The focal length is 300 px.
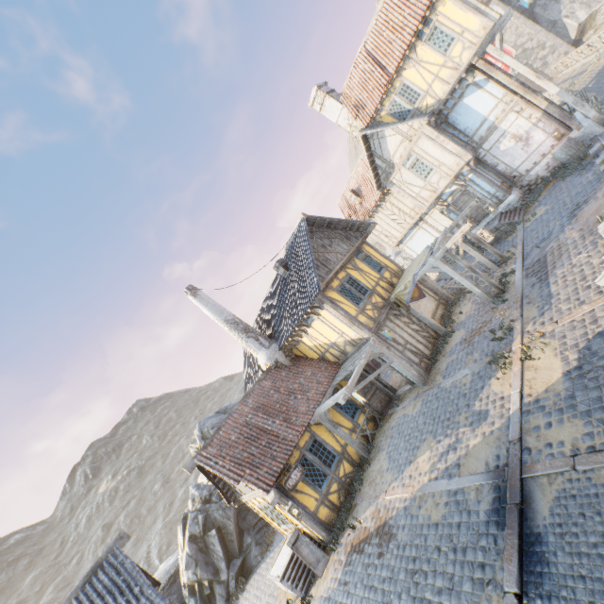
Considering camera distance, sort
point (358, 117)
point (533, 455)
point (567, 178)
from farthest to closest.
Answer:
1. point (358, 117)
2. point (567, 178)
3. point (533, 455)

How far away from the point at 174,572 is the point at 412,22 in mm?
33441

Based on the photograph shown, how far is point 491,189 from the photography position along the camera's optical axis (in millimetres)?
16812

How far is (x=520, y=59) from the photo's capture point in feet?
125

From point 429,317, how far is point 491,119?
11069mm

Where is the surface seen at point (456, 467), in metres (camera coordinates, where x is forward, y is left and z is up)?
(7.91, -4.04, -4.34)

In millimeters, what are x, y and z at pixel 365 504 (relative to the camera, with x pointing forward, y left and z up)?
(10539, -2223, -7064)

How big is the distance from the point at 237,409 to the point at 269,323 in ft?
18.4

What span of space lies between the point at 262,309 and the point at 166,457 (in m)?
75.5

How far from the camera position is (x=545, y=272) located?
10352 millimetres

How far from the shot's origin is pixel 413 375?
12.6m

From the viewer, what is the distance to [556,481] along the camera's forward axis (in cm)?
551

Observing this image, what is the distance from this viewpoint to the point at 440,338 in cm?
1406

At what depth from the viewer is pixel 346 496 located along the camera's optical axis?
11820mm

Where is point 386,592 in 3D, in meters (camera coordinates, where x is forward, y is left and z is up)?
(7.19, -2.01, -6.91)

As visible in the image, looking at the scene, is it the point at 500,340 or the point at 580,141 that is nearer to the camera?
the point at 500,340

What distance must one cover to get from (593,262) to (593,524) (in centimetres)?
701

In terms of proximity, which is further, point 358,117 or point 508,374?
point 358,117

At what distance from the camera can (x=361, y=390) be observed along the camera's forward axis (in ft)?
47.0

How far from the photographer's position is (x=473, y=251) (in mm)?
14250

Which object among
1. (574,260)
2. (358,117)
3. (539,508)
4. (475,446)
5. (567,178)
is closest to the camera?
(539,508)

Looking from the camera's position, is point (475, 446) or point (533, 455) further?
point (475, 446)

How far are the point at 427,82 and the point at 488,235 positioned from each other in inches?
400
